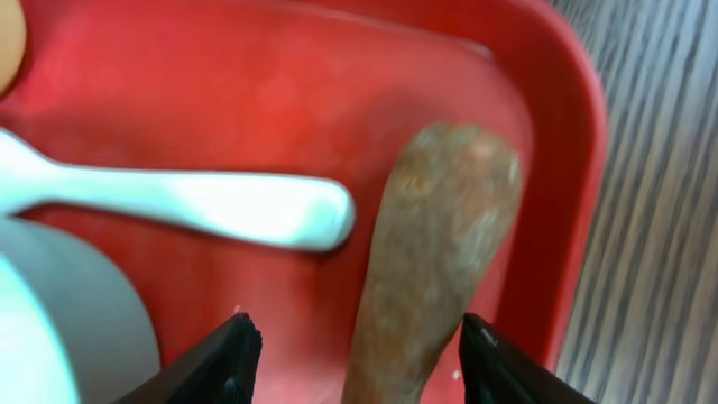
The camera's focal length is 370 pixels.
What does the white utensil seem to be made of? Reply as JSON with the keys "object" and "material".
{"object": "white utensil", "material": "plastic"}
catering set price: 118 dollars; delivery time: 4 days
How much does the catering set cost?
The catering set costs 118 dollars.
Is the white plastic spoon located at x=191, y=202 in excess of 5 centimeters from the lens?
yes
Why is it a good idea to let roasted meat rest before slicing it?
Resting helps the meat hold on to its juices, so it stays moister when sliced.
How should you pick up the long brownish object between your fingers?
Close the fingers gently around its sides and lift slowly, so it isn't crushed and doesn't slip.
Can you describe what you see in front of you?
A long, rounded brownish object lies on a red tray, with my black gripper fingers on either side of it. To its left are a white utensil handle and part of a round white object, and a bit of something tan shows in the top left corner. The tray rests on a striped greyish-brown surface.
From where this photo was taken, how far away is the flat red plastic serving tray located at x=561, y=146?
10.6 centimeters
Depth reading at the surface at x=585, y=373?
11.5 centimeters
